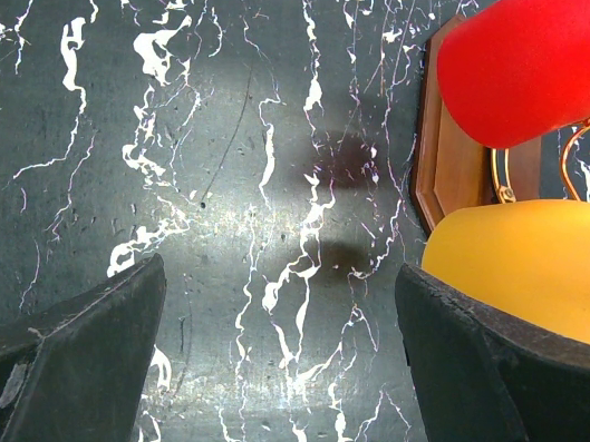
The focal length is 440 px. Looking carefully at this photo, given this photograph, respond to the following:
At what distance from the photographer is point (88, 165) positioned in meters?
0.282

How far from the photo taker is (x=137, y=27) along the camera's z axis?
30.3 centimetres

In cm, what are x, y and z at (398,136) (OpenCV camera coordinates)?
(8.9, -7.3, 37.7)

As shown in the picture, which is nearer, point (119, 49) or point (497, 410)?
point (497, 410)

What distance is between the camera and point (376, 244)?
0.357 metres

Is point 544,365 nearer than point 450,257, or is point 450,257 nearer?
point 544,365

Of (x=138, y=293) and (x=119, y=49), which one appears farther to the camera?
(x=119, y=49)

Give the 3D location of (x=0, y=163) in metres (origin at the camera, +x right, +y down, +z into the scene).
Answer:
(-0.182, -0.036, 0.263)

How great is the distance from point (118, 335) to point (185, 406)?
208 millimetres

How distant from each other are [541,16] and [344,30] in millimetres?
190

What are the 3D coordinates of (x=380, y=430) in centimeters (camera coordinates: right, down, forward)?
(6.6, 16.3, 34.1)

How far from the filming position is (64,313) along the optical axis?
0.307ft

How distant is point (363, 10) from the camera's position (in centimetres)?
37.7

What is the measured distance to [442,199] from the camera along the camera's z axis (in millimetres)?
367

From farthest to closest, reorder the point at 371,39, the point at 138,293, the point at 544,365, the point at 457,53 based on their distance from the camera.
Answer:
the point at 371,39 > the point at 457,53 > the point at 138,293 > the point at 544,365

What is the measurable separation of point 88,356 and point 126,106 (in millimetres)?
241

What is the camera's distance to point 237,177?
1.047ft

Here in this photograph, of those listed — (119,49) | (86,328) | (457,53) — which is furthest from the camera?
(119,49)

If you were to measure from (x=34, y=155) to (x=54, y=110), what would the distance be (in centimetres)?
3.2

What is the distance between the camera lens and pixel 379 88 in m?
0.375

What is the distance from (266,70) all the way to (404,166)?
0.141 m

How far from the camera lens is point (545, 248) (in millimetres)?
182

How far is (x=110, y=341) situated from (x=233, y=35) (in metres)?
0.285
